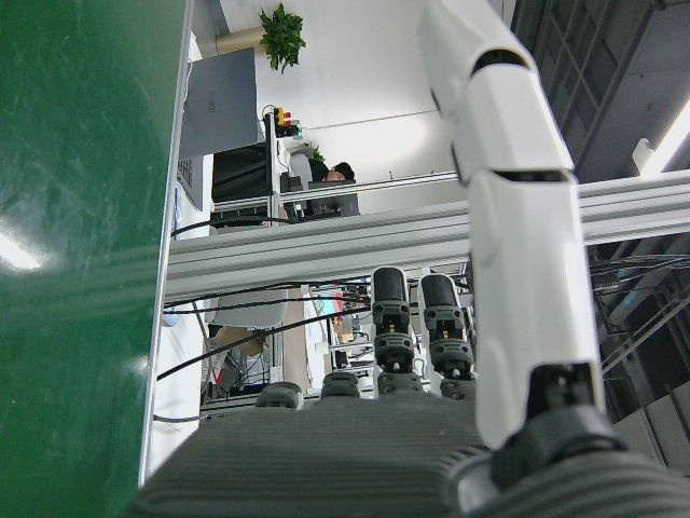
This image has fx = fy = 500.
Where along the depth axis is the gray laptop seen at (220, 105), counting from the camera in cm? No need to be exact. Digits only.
123
